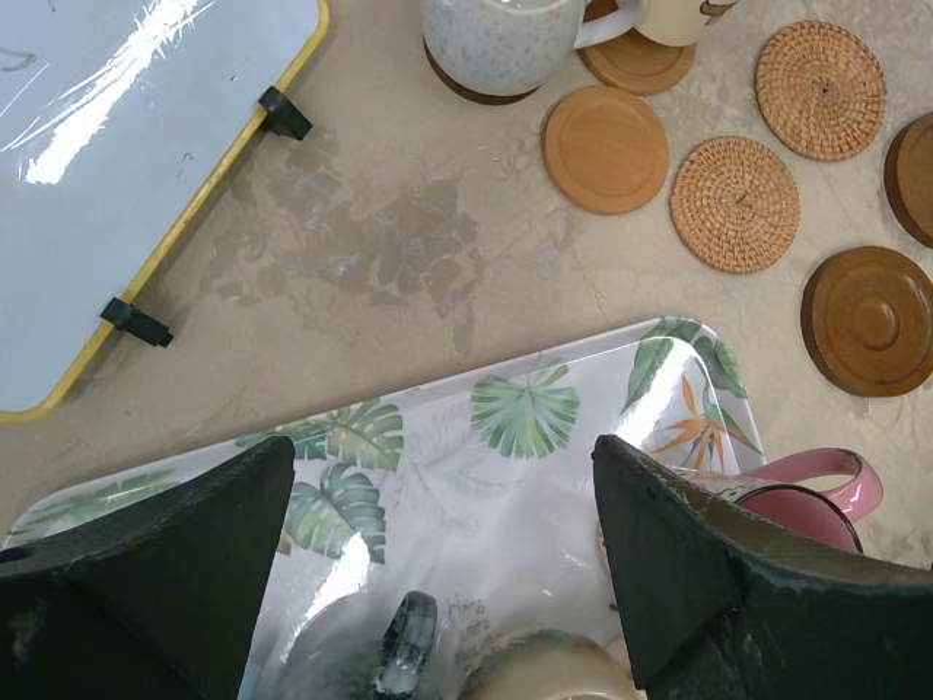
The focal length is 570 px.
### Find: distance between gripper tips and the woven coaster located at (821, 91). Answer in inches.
17.3 in.

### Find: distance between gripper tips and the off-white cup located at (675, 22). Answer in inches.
13.6 in.

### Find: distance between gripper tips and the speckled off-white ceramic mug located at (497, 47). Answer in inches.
10.0 in.

